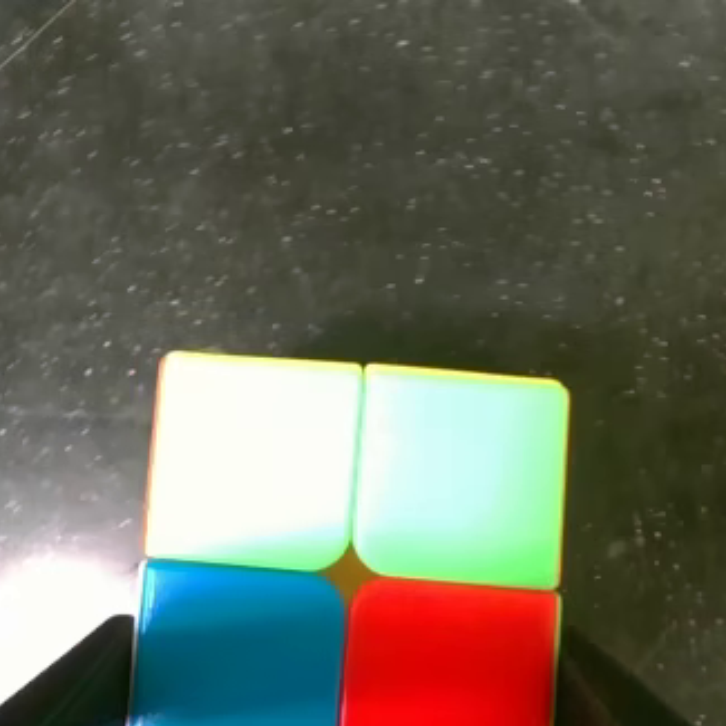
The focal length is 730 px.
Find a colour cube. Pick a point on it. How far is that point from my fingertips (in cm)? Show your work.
Where the fingertips would meet: pixel (342, 634), depth: about 9.9 cm
Colour cube: pixel (380, 700), depth: about 8.7 cm
Ahead = object depth - fingertip depth = 8.7 - 9.9 = -1.2 cm
Right of the fingertips: about 0.5 cm
Down from the fingertips: about 0.4 cm
Total distance = sqrt(ahead^2 + right^2 + down^2) = sqrt((-1.2)^2 + 0.5^2 + 0.4^2) = 1.4 cm
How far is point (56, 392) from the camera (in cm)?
14.1
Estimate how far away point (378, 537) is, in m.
0.089
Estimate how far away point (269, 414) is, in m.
0.091
